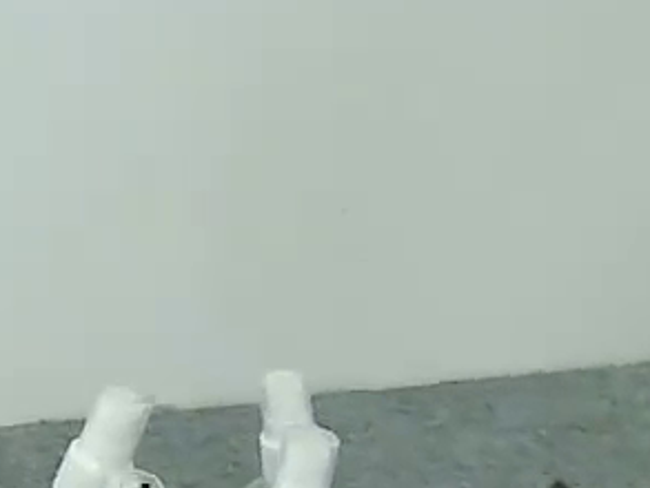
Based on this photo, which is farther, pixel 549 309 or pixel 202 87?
pixel 549 309

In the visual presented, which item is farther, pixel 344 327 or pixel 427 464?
pixel 344 327

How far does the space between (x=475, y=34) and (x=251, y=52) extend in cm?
12.2

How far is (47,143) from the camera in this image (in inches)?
19.22

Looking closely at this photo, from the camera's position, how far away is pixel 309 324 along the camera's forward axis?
0.582 meters

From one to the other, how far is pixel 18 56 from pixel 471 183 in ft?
0.848

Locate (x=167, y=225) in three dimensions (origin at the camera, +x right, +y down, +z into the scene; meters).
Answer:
(-0.083, -0.010, 0.529)

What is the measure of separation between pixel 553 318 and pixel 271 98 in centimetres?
24.6

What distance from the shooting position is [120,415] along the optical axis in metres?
0.307

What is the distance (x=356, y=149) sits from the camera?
1.799 feet

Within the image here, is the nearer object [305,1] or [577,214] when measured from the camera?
[305,1]

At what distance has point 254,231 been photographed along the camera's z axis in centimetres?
54.8

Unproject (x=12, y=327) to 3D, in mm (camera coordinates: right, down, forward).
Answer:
(-166, 44, 520)

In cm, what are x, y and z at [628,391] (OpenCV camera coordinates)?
(17.0, 8.3, 57.0)

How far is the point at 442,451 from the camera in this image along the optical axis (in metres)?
0.495

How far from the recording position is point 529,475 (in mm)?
488

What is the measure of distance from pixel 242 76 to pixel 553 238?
225 millimetres

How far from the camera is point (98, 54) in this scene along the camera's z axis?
1.573 ft

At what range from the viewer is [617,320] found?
668 millimetres

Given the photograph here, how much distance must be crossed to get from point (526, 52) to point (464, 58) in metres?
0.036

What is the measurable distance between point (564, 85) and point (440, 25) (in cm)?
8.7
